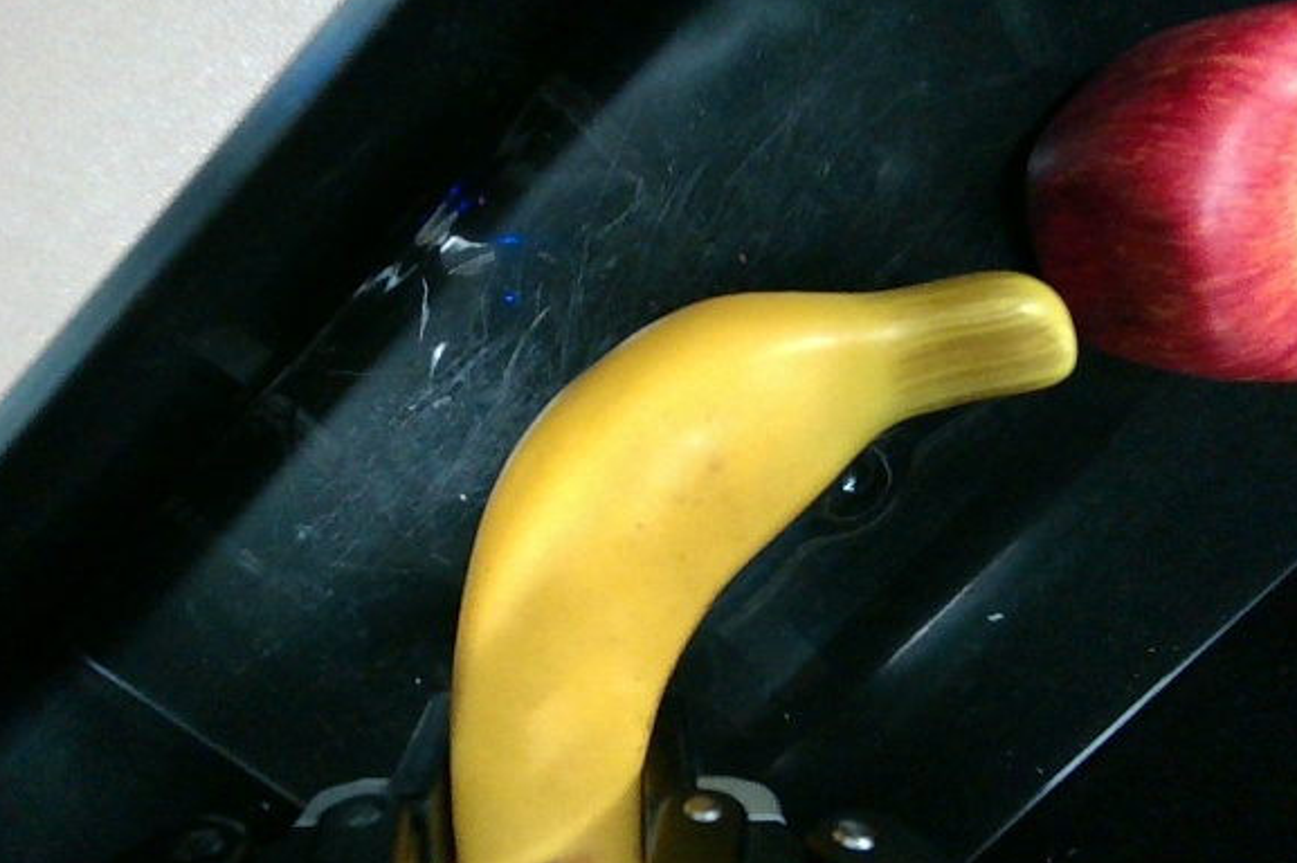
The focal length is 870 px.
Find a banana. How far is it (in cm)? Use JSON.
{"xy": [691, 443], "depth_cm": 12.8}
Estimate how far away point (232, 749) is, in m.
0.205
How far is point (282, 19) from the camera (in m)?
0.171
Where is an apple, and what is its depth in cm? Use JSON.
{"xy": [1176, 178], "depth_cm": 14.1}
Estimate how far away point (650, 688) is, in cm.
13.6
